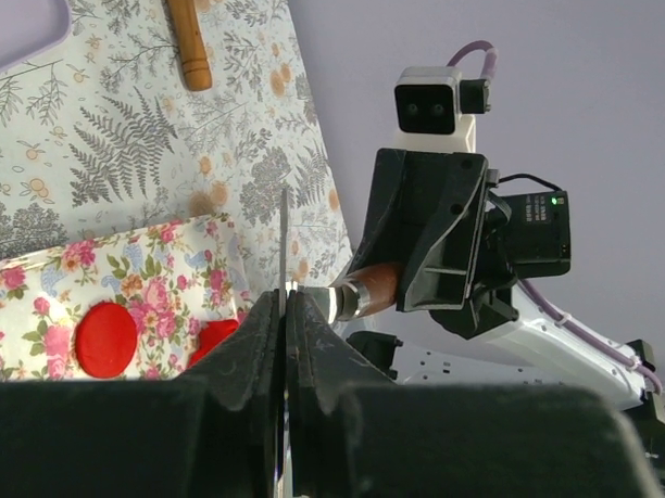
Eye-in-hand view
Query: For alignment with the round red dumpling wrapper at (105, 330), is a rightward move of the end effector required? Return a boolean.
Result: False
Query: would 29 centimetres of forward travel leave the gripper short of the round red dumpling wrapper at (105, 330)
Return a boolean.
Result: False
